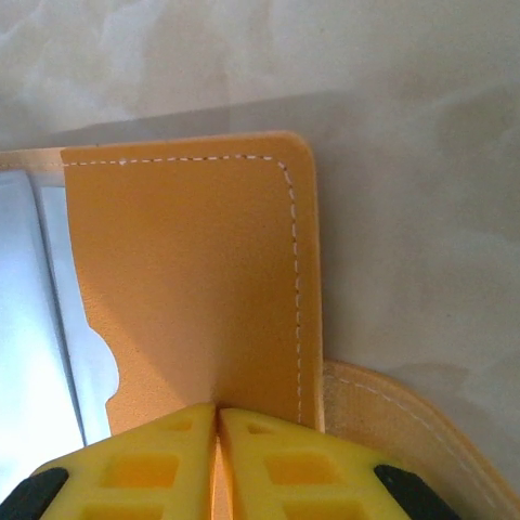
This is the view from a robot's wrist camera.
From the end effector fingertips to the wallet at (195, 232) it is 44 mm.
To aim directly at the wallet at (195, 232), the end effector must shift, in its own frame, up.
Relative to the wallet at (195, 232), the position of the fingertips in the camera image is lower.
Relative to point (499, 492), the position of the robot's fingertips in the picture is higher.
